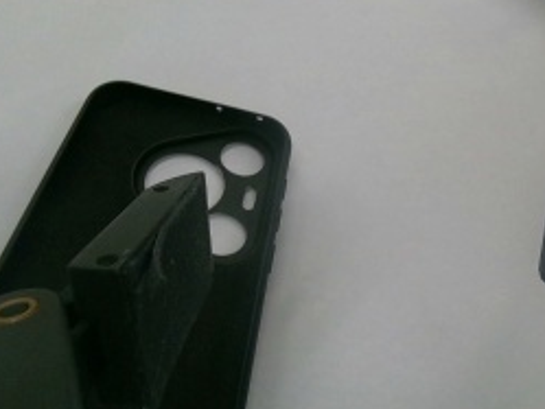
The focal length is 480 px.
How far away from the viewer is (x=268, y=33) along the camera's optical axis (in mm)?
243

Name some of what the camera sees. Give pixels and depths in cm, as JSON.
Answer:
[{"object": "black case", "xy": [82, 184], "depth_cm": 17.6}]

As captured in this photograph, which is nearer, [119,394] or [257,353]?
[119,394]

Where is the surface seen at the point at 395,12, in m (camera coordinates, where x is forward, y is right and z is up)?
(0.275, 0.073, 0.115)

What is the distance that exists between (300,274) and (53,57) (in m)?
0.14

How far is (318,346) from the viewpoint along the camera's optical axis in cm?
16.0

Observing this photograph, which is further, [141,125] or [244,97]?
[244,97]

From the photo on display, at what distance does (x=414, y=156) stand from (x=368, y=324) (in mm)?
87

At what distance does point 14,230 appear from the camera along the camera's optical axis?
0.16 metres

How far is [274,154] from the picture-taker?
7.78 inches

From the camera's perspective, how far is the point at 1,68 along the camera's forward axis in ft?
0.66

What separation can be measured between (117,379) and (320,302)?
104 mm

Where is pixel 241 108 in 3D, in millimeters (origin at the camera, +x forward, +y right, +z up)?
(212, -13, 42)

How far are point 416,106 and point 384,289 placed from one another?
105 millimetres

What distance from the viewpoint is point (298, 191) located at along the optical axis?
7.62 inches

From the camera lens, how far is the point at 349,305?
17.0cm

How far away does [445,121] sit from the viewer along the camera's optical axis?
0.762 ft

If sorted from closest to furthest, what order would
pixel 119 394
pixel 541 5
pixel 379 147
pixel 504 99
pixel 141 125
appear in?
pixel 119 394 < pixel 141 125 < pixel 379 147 < pixel 504 99 < pixel 541 5
